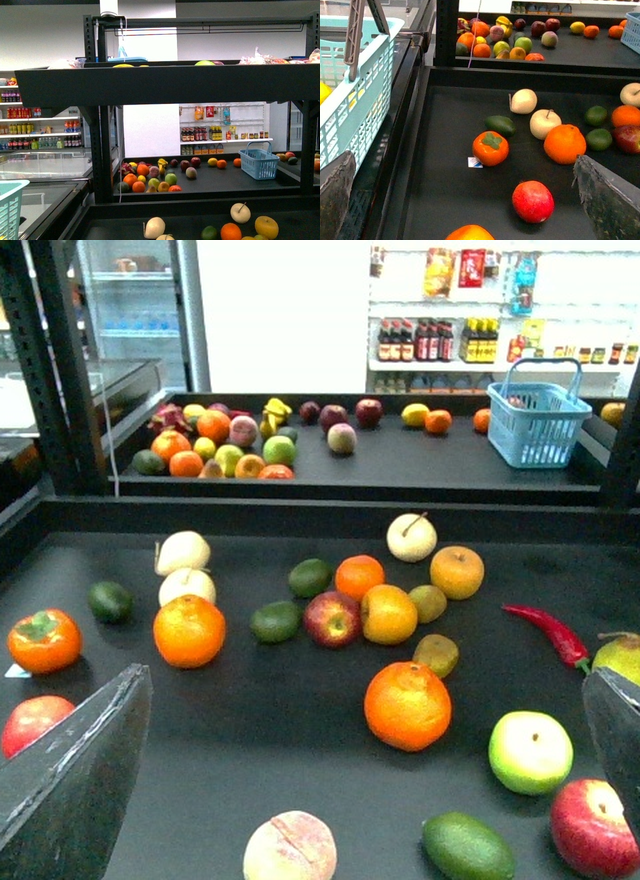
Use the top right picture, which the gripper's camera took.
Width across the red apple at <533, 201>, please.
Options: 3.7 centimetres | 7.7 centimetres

7.7 centimetres

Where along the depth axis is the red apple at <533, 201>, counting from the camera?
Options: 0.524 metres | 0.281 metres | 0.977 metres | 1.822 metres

0.524 metres

